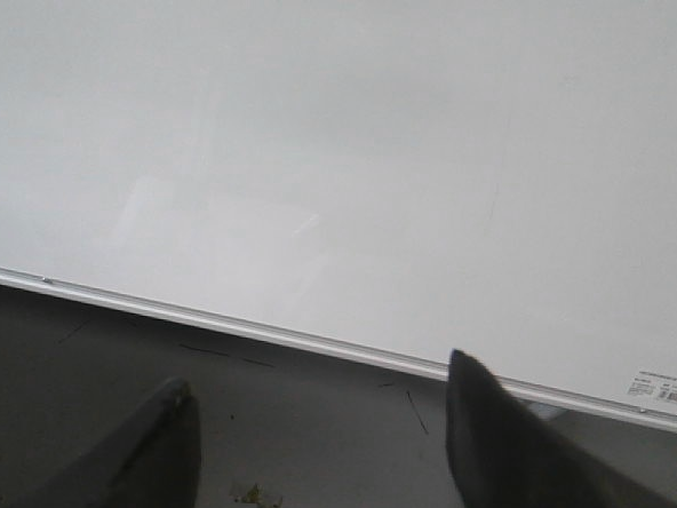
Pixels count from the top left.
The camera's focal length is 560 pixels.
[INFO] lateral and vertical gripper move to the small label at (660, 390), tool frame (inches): 10.6 right, then 7.2 down
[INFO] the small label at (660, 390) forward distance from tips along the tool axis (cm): 29.0
